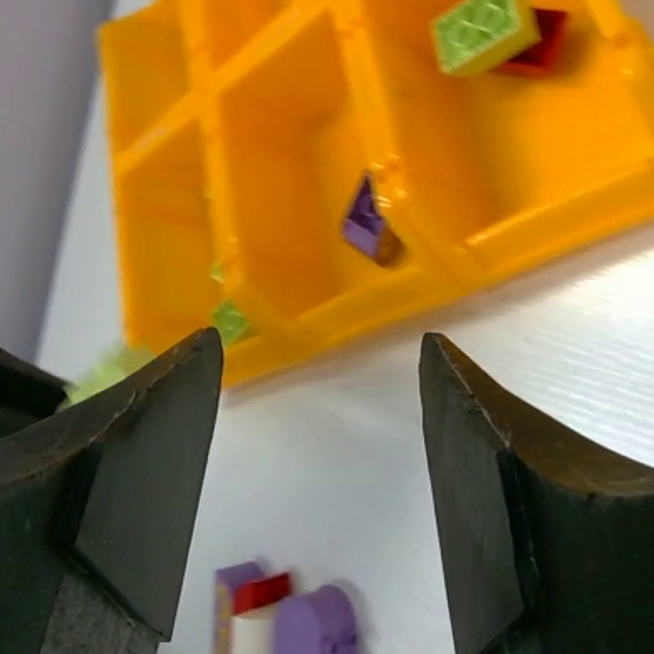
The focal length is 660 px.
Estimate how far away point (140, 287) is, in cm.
46.7
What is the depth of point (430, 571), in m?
0.360
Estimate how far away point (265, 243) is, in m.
0.400
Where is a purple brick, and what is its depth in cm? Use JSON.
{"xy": [237, 576], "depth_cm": 43.0}
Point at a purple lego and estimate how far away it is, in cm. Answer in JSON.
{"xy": [315, 636], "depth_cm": 36.8}
